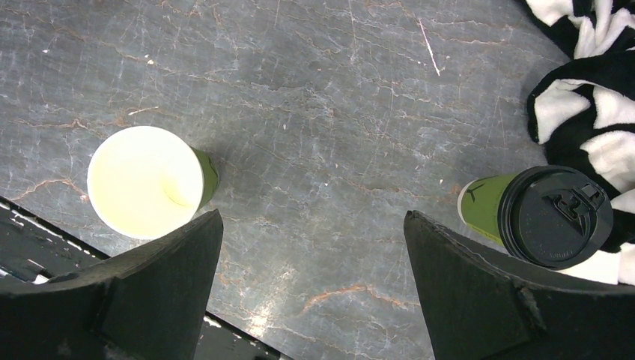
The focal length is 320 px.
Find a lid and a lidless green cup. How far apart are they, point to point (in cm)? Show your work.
Lid: at (561, 214), depth ≈ 26.4 cm
Lidless green cup: at (153, 176), depth ≈ 25.5 cm
Gap across the image ≈ 33.2 cm
Depth gap = 26.4 - 25.5 = 0.9 cm
Distance = √(gap across the image² + depth gap²) = √(33.2² + 0.9²) = 33.2 cm
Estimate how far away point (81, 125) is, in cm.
35.1
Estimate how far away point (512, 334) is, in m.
0.068
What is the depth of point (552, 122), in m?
0.360
